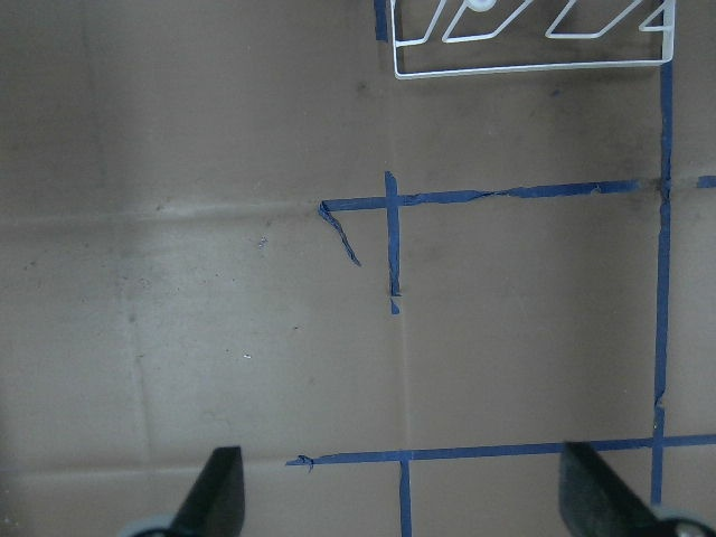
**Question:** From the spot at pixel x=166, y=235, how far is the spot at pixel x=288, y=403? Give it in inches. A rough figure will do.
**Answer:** 8 inches.

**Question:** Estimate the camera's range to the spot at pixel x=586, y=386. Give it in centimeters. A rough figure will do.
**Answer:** 48 centimeters.

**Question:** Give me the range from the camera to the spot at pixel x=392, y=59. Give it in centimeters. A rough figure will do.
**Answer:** 44 centimeters.

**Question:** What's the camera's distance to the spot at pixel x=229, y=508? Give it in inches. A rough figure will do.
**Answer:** 5 inches.

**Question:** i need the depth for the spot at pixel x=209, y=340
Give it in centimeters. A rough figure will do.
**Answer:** 48 centimeters.

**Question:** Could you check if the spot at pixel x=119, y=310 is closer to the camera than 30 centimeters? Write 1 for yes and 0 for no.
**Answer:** 0

